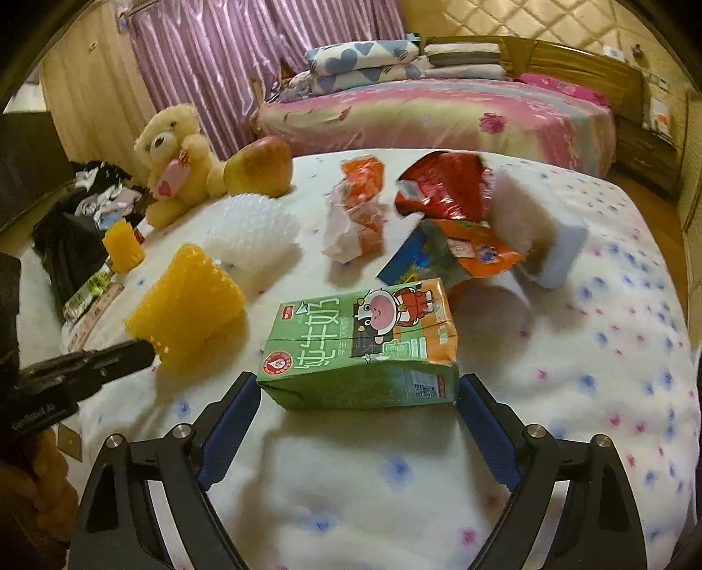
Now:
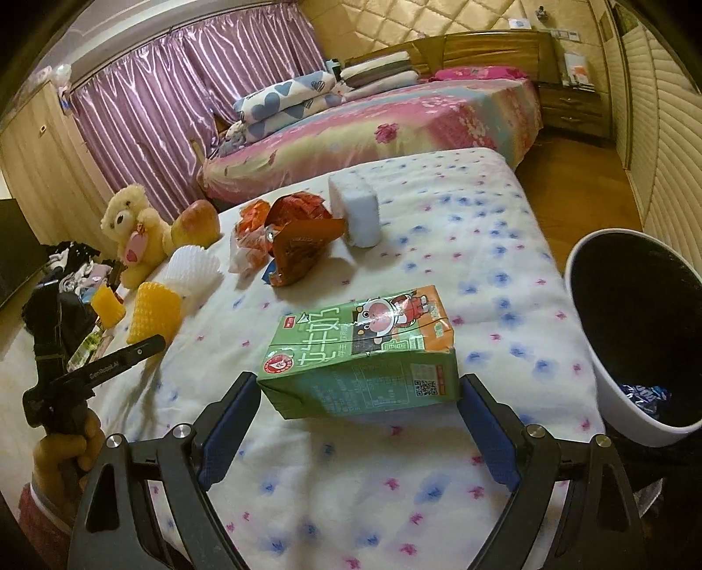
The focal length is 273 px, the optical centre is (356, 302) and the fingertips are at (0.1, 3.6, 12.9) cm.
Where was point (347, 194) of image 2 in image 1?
[555, 214]
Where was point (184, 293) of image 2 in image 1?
[237, 265]
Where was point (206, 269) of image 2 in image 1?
[278, 237]
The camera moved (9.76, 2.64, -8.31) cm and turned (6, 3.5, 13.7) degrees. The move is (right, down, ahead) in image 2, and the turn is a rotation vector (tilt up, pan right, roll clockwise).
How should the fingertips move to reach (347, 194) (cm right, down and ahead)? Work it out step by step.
Same point in image 1: (555, 214)
Lens distortion: too large to triangulate
Depth ≈ 21.0 cm
Right of the camera ≈ -0.7 cm
Down from the camera ≈ -8.8 cm
From the fingertips = (right, down, depth) − fingertips = (-0.7, -8.8, 21.0) − (0.1, 3.6, 12.9) = (-0.8, -12.4, 8.1) cm
Would closing now pinch that exact spot? no
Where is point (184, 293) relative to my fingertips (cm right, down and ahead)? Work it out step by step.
Same point in image 1: (237, 265)
Lens distortion: too large to triangulate
Depth ≈ 28.2 cm
Right of the camera ≈ -20.8 cm
Down from the camera ≈ -1.1 cm
From the fingertips = (right, down, depth) − fingertips = (-20.8, -1.1, 28.2) − (0.1, 3.6, 12.9) = (-20.9, -4.7, 15.3) cm
Would closing now pinch that exact spot? no
